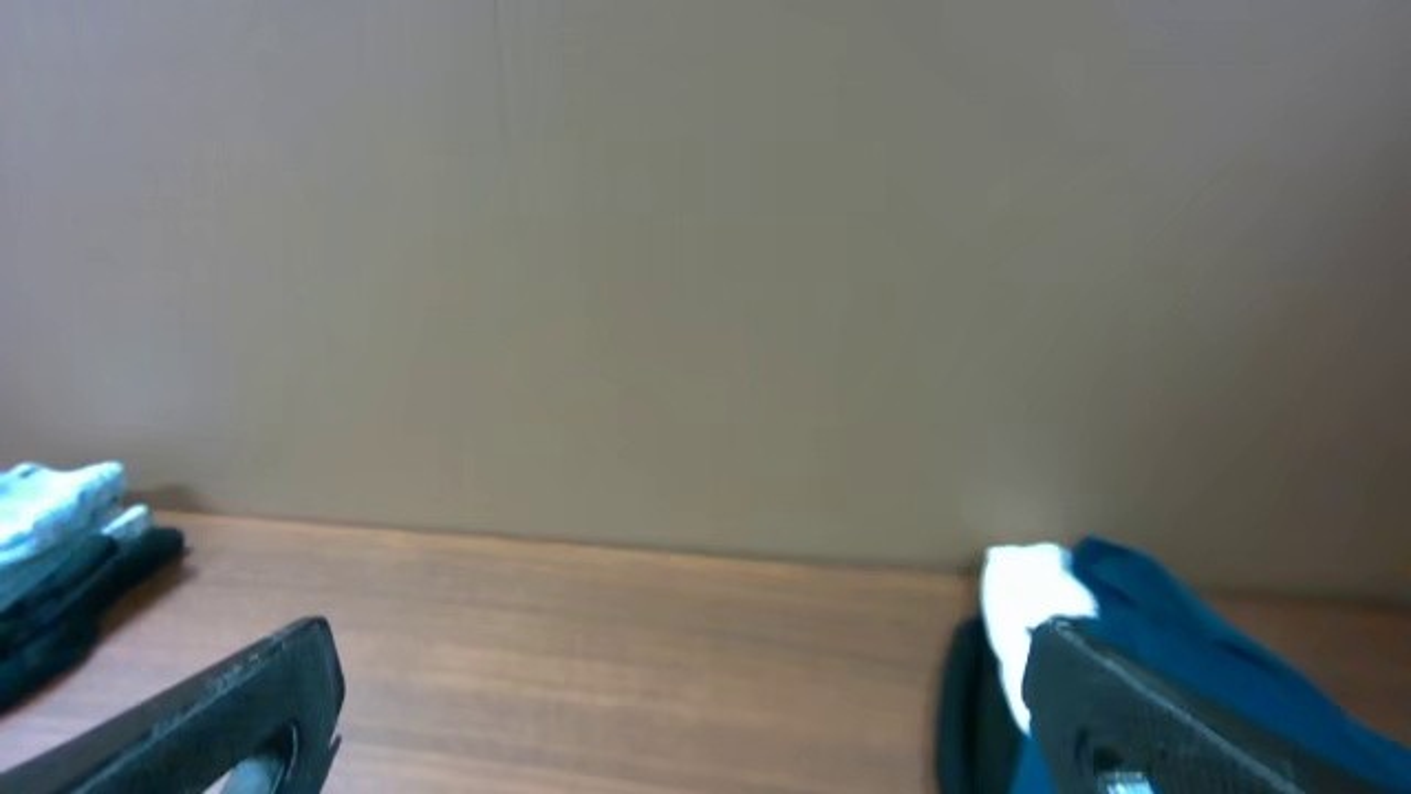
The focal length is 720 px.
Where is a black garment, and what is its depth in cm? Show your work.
Position in the image: (977, 731)
Edges: (940, 703), (1006, 707)
Apparent size = √((1006 − 940)² + (707 − 703)²) = 66 px
Real size ≈ 4.1 cm
Distance from the camera = focal length × real size / apparent size = 720 × 4.1 / 66 = 44.7 cm
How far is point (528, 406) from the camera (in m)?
0.603
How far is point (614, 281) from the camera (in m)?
0.537
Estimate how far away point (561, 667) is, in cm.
52.9
